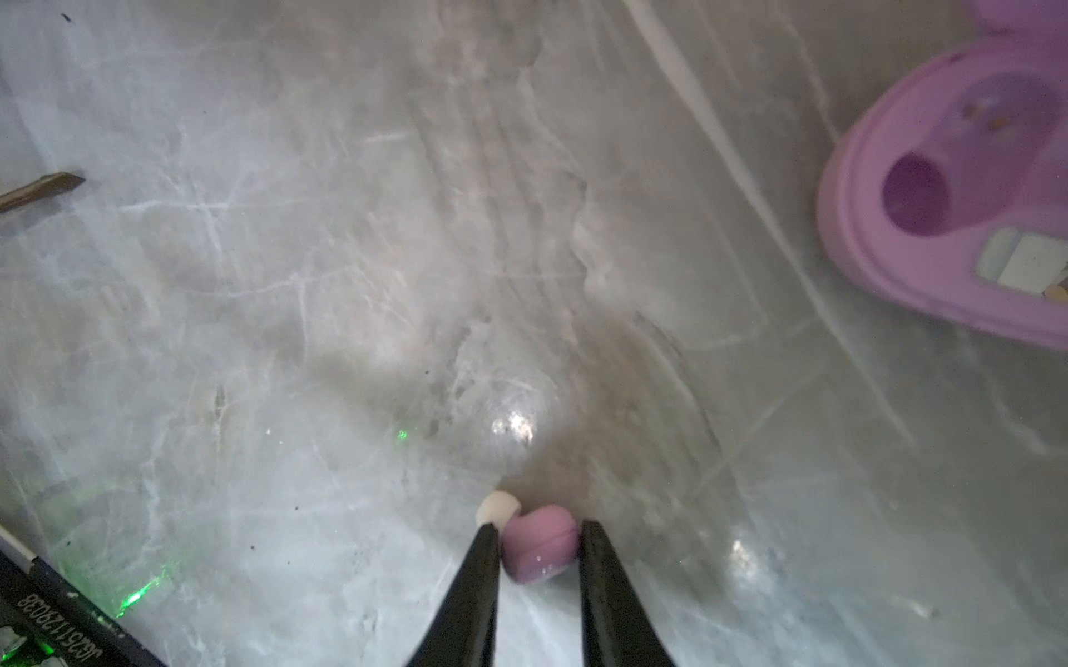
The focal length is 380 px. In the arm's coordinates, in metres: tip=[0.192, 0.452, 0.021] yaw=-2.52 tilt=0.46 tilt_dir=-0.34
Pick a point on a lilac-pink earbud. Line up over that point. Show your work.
Lilac-pink earbud: at (541, 552)
Going straight down, the gripper lands at: (528, 546)
Offset right in the picture ≈ 0.005 m
Offset up in the picture ≈ 0.002 m
Picture right, in the arm's axes = (cos(yaw), sin(yaw)) = (cos(-2.52), sin(-2.52)) = (-0.813, -0.582)
Picture up, in the arm's axes = (-sin(yaw), cos(yaw)) = (0.582, -0.813)
Move = offset right * picture right + offset up * picture up = 0.005 * (-0.813, -0.582) + 0.002 * (0.582, -0.813) = (-0.003, -0.005) m
New position = tip + move = (0.192, 0.452) + (-0.003, -0.005) = (0.189, 0.447) m
Length of the move = sqrt((-0.003)^2 + (-0.005)^2) = 0.006 m
Already lined up (within 0.02 m)? 0.006 < 0.02, so yes
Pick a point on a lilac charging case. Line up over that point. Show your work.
Lilac charging case: at (959, 214)
Going straight down, the gripper lands at: (528, 546)
Offset right in the picture ≈ 0.078 m
Offset up in the picture ≈ 0.072 m
Picture right, in the arm's axes = (cos(yaw), sin(yaw)) = (cos(-2.52), sin(-2.52)) = (-0.813, -0.582)
Picture up, in the arm's axes = (-sin(yaw), cos(yaw)) = (0.582, -0.813)
Move = offset right * picture right + offset up * picture up = 0.078 * (-0.813, -0.582) + 0.072 * (0.582, -0.813) = (-0.022, -0.104) m
New position = tip + move = (0.192, 0.452) + (-0.022, -0.104) = (0.170, 0.348) m
Length of the move = sqrt((-0.022)^2 + (-0.104)^2) = 0.106 m
Already lined up (within 0.02 m)? 0.106 >= 0.02, so no
